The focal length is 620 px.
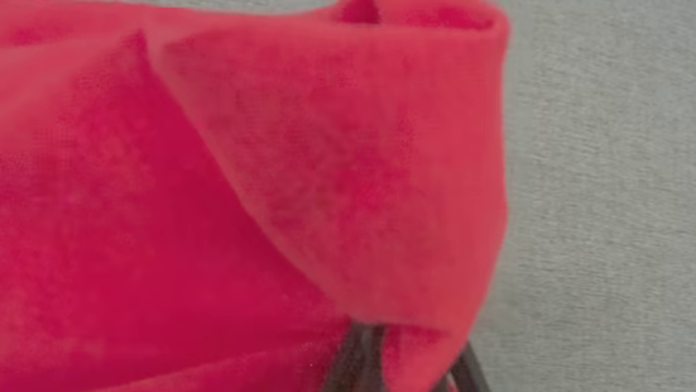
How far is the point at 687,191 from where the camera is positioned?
0.269 meters

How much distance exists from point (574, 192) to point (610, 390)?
3.18 inches

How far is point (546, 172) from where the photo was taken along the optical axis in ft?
0.843

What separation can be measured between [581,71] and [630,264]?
0.092 m

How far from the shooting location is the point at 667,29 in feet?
1.002

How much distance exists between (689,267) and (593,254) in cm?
4.8

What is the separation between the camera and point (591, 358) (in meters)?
0.234

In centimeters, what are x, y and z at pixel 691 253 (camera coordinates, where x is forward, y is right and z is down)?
(25.9, 14.9, 2.5)

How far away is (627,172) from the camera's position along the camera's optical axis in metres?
0.266

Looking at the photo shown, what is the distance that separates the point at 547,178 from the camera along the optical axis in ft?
0.840

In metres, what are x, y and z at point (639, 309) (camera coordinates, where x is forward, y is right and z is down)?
(0.245, 0.120, 0.046)

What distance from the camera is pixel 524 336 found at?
0.231 metres

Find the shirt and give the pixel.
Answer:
(92, 269)

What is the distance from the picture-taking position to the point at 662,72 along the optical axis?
29.2cm
